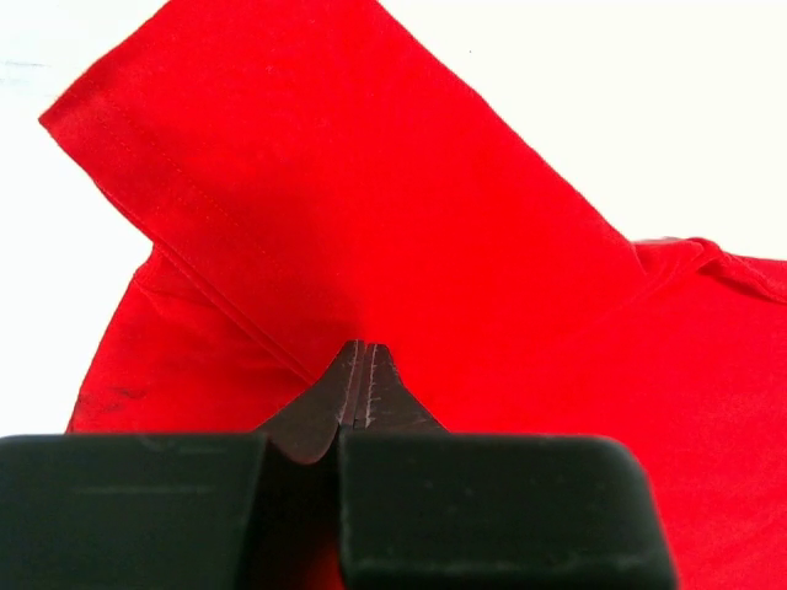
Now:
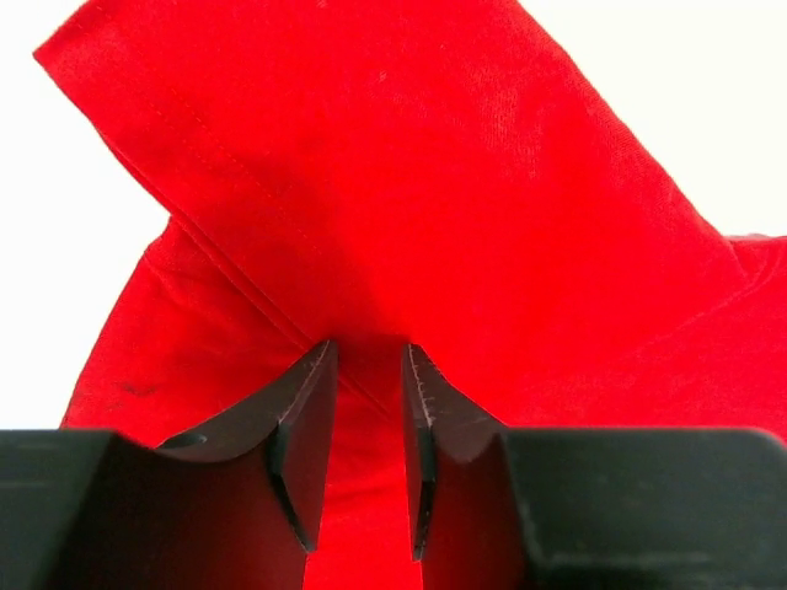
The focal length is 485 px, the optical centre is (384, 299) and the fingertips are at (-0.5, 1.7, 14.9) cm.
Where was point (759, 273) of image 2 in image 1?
[660, 273]
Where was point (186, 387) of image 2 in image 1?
[173, 392]
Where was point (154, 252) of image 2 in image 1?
[142, 275]
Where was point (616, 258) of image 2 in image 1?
[540, 264]
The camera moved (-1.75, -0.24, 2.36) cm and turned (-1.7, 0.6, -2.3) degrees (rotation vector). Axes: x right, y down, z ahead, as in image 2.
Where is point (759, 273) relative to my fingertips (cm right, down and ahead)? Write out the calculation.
Match in image 1: (660, 273)
Lens distortion: small
Corrected for the turn = (660, 273) rotated by (1.7, -0.6, 2.3) degrees = (655, 270)
Shift in x = 655 - 759 = -104 px
Pixels from centre = 655 - 384 = 271 px
Depth = (focal length × move right - pixels from centre × move ahead) / shift = (485 × (-1.75) - 271 × 2.36) / (-104) = (-848.75 - 639.56) / (-104) = -1488.31 / (-104) = 14.3 cm
Right of the camera = (x - centre x) × depth / focal length = (759 - 384) × 14.3 / 485 = 11.1 cm
Down from the camera = (y - centre y) × depth / focal length = (273 - 299) × 14.3 / 485 = -0.8 cm
Offset = (right, down, depth) - fingertips = (11.1, -0.8, 14.3) - (-0.5, 1.7, 14.9) = (11.6, -2.5, -0.6) cm
Between the fingers? no
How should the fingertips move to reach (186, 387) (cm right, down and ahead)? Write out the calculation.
Match in image 1: (173, 392)
Lens distortion: small, but the point shifts too little to triangulate reliably
Depth ≈ 15.5 cm
Right of the camera = (x - centre x) × depth / focal length = (186 - 384) × 15.5 / 485 = -6.3 cm
Down from the camera = (y - centre y) × depth / focal length = (387 - 299) × 15.5 / 485 = 2.8 cm
Offset = (right, down, depth) - fingertips = (-6.3, 2.8, 15.5) - (-0.5, 1.7, 14.9) = (-5.8, 1.1, 0.6) cm
Between the fingers? no
